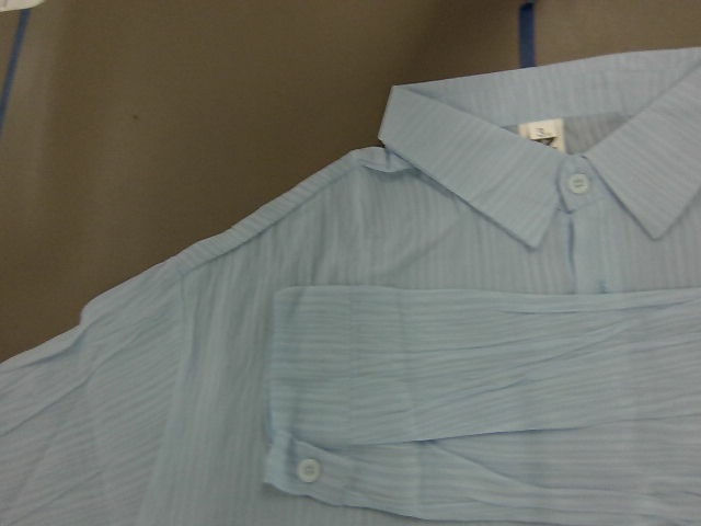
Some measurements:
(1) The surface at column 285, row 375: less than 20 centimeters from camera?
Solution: no
